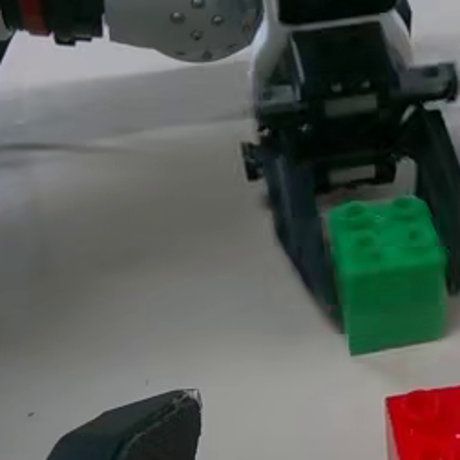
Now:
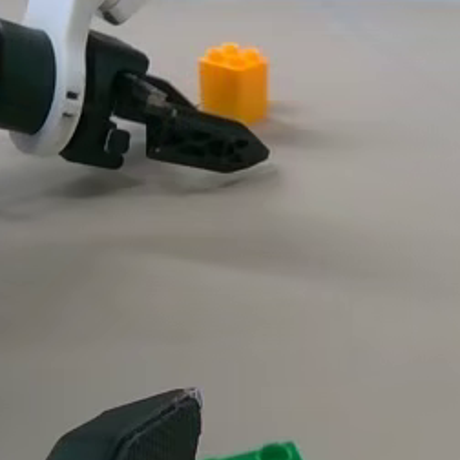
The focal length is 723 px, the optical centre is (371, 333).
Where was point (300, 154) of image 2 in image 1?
out of view
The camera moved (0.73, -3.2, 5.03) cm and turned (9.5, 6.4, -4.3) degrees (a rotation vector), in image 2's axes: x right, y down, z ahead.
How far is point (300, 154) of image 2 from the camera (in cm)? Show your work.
In image 1: out of view, so can't triangulate
Estimated depth: about 42.5 cm
